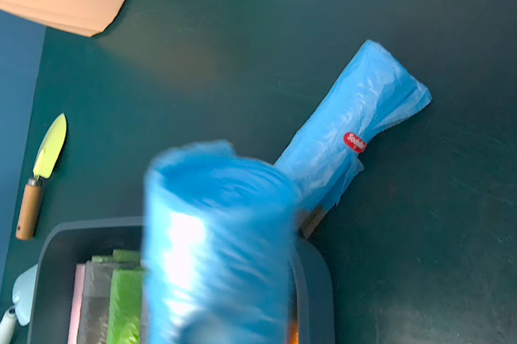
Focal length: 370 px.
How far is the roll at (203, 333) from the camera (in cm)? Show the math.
Physical size ≈ 4.5 cm
Endpoints: (147, 332), (287, 336)
Size in pixels = sqrt((287 - 147)^2 + (336 - 332)^2) = 140 px
Distance = focal length * physical size / size in pixels = 370 * 4.5 / 140 = 11.9 cm
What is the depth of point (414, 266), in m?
0.27
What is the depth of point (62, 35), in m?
0.64
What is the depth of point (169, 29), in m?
0.47
